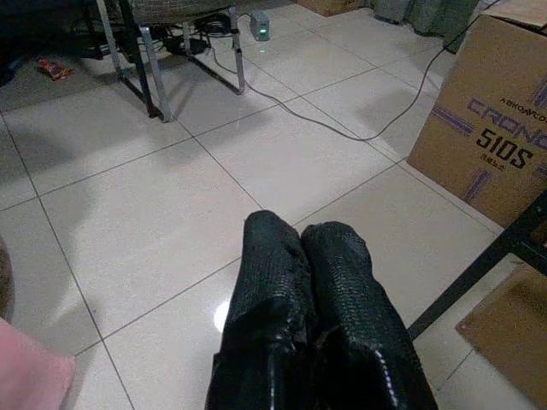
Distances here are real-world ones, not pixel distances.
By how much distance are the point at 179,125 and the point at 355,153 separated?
2.152 feet

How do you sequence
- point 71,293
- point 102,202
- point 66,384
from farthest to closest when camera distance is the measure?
point 102,202, point 71,293, point 66,384

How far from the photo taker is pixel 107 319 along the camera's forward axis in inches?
32.20

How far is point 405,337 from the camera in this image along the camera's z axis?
0.058m

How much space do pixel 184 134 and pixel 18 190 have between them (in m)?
0.543

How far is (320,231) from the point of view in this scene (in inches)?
3.17

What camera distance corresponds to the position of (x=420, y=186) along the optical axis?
1141 millimetres

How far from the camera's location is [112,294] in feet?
2.815

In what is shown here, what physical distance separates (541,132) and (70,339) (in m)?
1.226

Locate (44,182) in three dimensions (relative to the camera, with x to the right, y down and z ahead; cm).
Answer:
(-71.6, -6.0, 108.8)

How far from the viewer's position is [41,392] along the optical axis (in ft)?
2.074

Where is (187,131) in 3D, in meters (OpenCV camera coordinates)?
(-0.313, -0.256, 1.280)

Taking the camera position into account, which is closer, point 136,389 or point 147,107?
point 136,389

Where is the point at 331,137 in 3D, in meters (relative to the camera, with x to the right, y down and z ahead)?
(0.217, -0.235, 1.285)

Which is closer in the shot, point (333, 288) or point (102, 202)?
point (333, 288)

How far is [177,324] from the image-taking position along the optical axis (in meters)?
0.819

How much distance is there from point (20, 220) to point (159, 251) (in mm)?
417

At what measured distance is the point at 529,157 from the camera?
90.5 cm

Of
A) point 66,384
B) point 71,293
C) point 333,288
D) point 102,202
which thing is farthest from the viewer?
point 102,202

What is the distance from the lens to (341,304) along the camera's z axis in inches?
2.44

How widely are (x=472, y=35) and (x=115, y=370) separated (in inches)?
45.94

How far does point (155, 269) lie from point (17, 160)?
0.668 meters

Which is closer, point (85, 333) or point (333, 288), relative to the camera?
point (333, 288)
